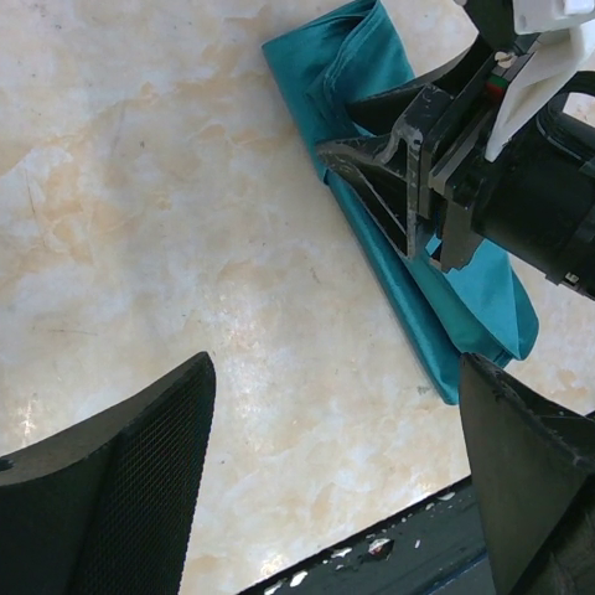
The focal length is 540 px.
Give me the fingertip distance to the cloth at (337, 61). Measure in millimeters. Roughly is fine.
192
